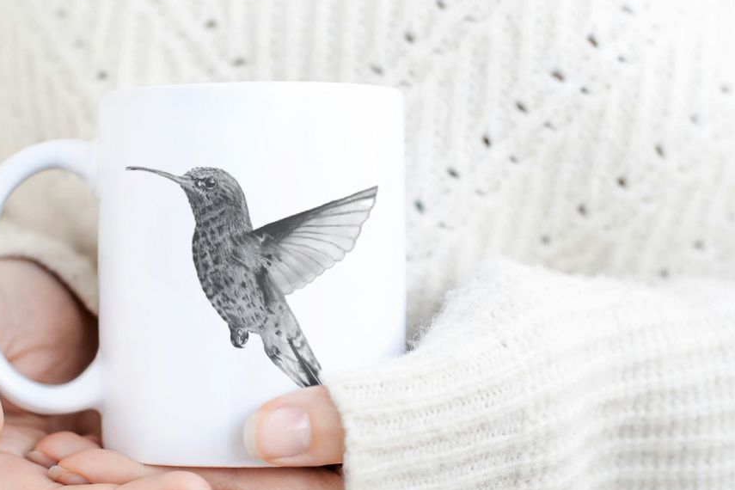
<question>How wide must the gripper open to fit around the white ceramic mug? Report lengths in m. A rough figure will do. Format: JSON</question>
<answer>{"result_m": 0.09}</answer>
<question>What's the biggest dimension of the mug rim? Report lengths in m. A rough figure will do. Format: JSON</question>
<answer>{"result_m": 0.08}</answer>
